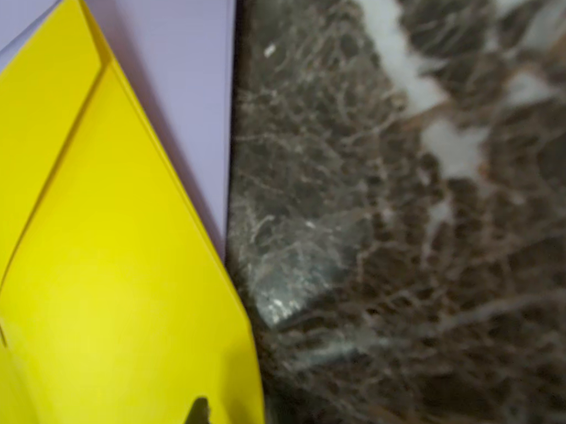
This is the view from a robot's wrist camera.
Input: How far apart sideways are the gripper tips and the yellow envelope at 101,323, and in what direction? Answer in cm. Use signs: + is right.
Output: -4.3
Input: Compute the up-down displacement of the yellow envelope at 101,323 from the gripper's pointing axis in the gripper frame. Answer in cm. Positive means up.
Output: 0.6
Input: How far should the end effector advance along its axis to be level with the yellow envelope at 101,323? Answer in cm.
Output: 2.6
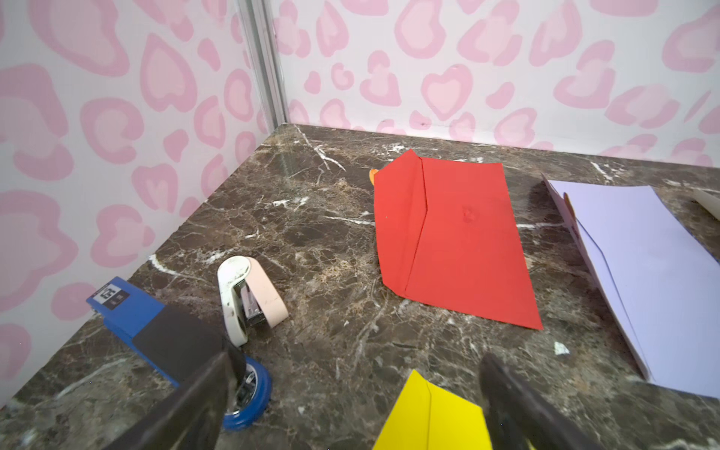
Input: How far apart sideways are the gripper tips and the yellow envelope at 433,420, and in what direction? Answer in cm. Positive means right.
Output: 5.1
Input: Compute the up-down displacement of the yellow envelope at 433,420 from the gripper's pointing axis in the gripper frame. Answer in cm. Count up as positive.
Output: -8.4
Input: How far should the end effector advance along its axis to be level with the yellow envelope at 433,420? Answer in cm.
Output: 2.5
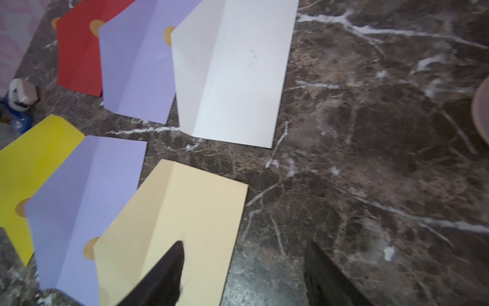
Input: How far apart sideways are the gripper tips and the yellow envelope at 186,205, and in what direction? Answer in cm. Use signs: + is right.
Output: -7.3
Input: How far should the end effector advance along its axis to be level with the yellow envelope at 186,205? Answer in cm.
Output: 10.3
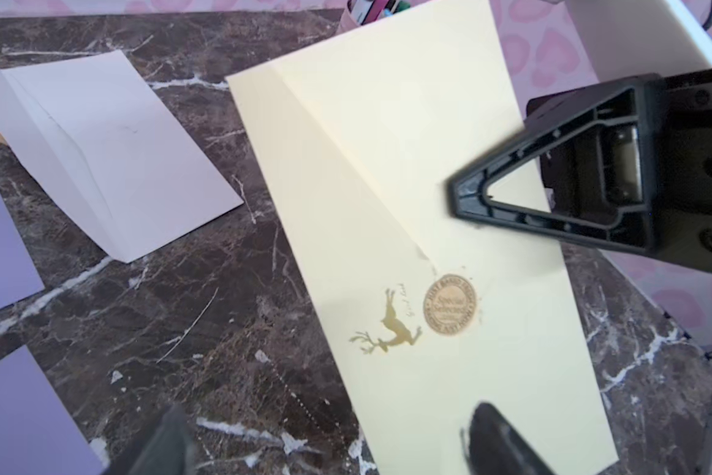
Input: How far apart sideways are the gripper tips and the yellow envelope at 441,296, and in what direction? Answer in cm. Use signs: + is right.
Output: 4.8
Input: How far should the end effector advance along its axis to be level with the yellow envelope at 441,296? Answer in cm.
Output: 7.4
